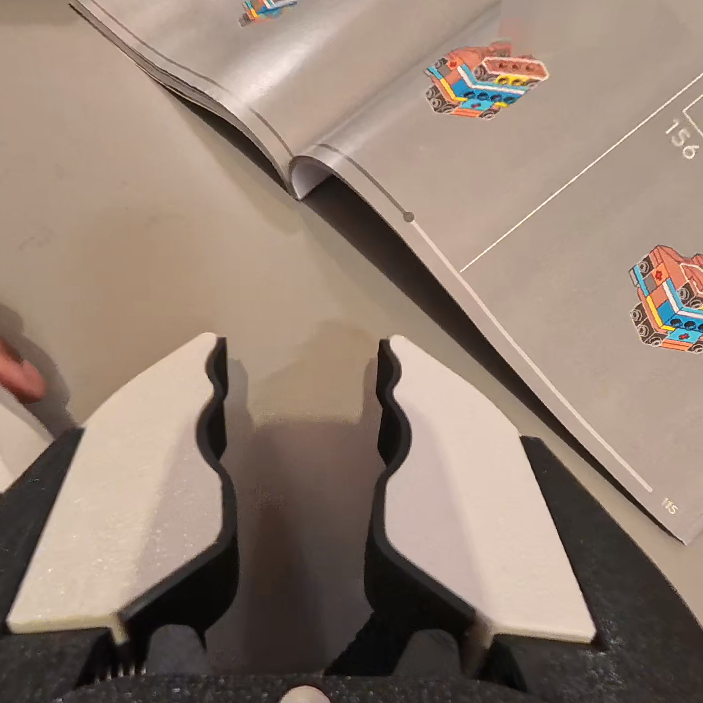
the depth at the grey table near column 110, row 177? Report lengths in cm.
approx. 21.0 centimeters

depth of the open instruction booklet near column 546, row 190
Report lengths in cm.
approx. 16.4 centimeters

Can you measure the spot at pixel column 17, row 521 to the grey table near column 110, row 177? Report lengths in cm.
approx. 18.3 centimeters

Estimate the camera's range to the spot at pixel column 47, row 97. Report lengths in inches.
approx. 9.1 inches

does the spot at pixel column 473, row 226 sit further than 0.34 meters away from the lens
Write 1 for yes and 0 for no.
0

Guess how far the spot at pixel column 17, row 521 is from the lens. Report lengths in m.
approx. 0.069 meters

